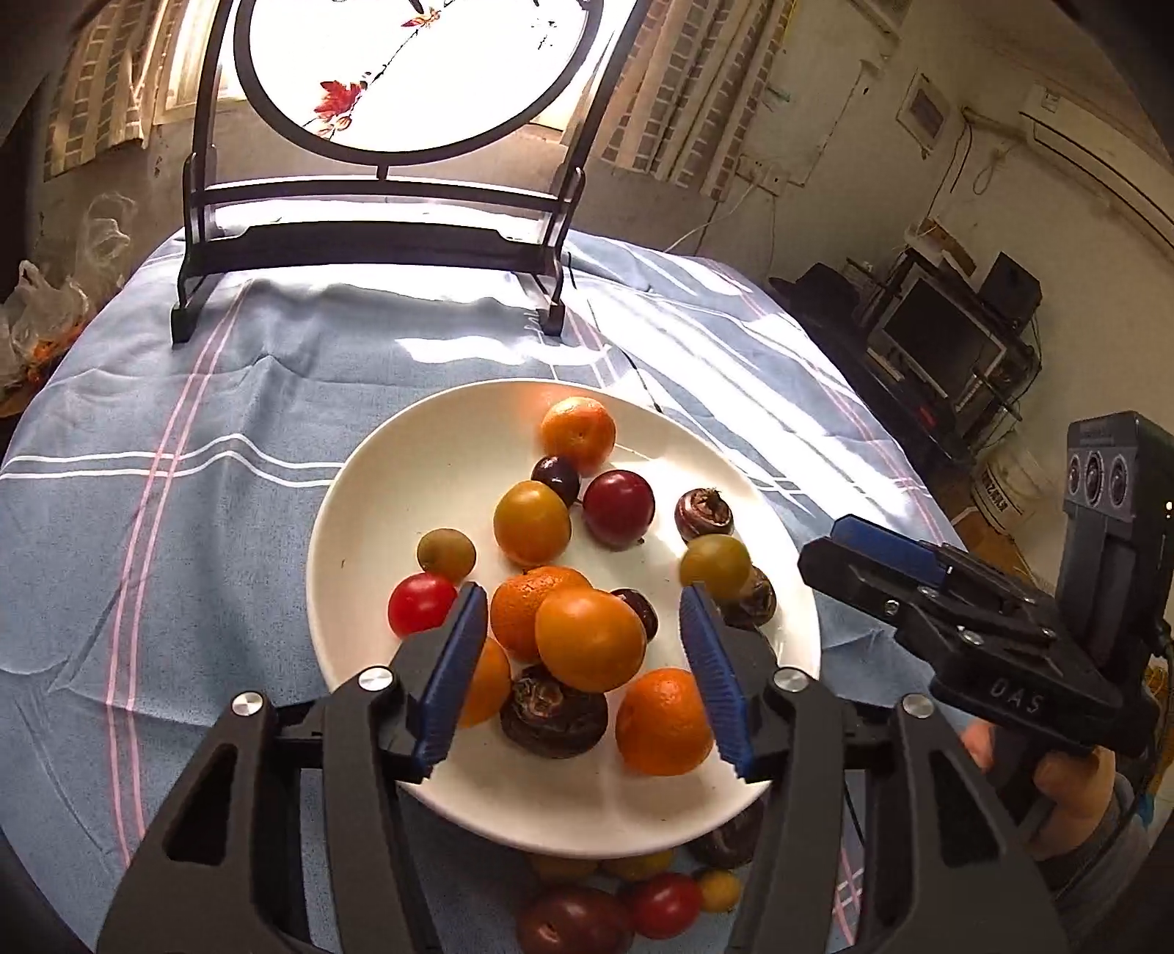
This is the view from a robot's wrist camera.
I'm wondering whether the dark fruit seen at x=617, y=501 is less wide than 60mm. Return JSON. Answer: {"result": true}
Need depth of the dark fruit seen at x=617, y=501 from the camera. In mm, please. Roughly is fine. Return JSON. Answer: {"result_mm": 229}
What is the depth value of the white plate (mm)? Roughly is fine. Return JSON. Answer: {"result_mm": 236}
